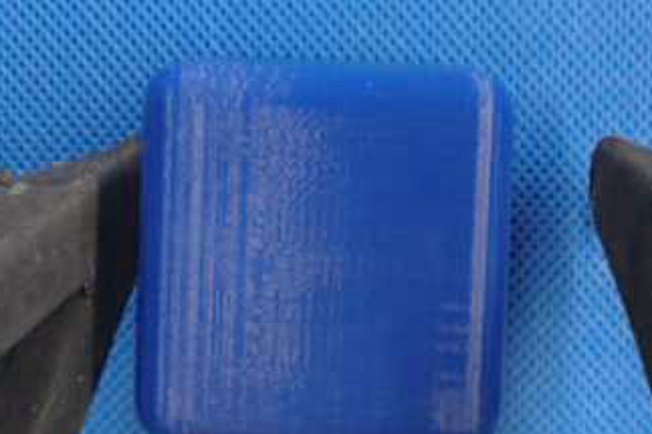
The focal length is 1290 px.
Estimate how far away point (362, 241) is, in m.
0.130
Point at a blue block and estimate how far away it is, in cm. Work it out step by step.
Pixel: (328, 200)
Opposite edges: (142, 251), (505, 264)
Apparent size = √((505 - 142)² + (264 - 251)²) = 363 px
True size ≈ 3.7 cm
Depth = focal length · true size / apparent size = 1290 · 3.7 / 363 = 13.1 cm
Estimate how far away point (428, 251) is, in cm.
13.0
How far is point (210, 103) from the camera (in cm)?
13.0
